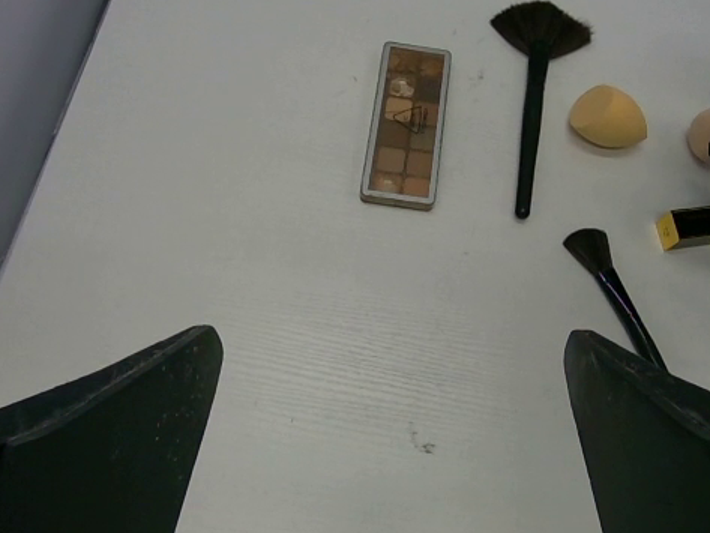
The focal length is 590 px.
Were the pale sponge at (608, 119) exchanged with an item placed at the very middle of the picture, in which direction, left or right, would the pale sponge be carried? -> left
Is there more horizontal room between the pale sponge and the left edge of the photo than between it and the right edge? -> yes
